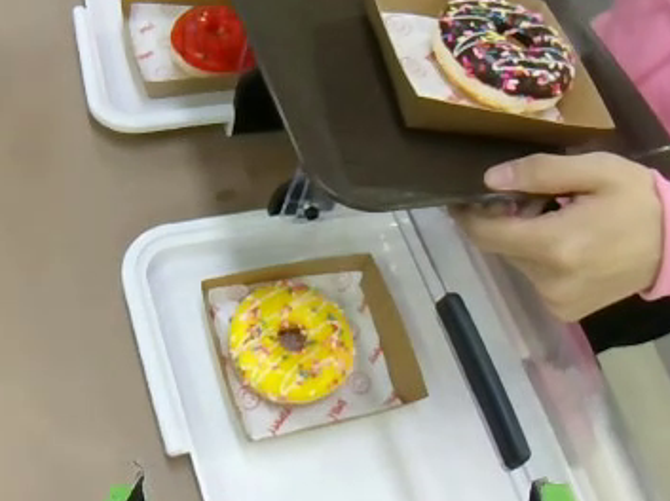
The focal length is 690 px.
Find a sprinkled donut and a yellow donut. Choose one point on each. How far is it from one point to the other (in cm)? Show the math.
Sprinkled donut: at (498, 48), depth ≈ 39.2 cm
Yellow donut: at (291, 336), depth ≈ 49.9 cm
Offset across the image ≈ 22.3 cm
Depth offset = 49.9 - 39.2 = 10.7 cm
Total distance = √(offset across the image² + depth offset²) = √(22.3² + 10.7²) = 24.7 cm
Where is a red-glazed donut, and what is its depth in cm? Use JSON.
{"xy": [205, 37], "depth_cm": 62.9}
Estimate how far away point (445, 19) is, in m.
0.402
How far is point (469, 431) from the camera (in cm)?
53.1
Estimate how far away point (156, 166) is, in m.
0.584
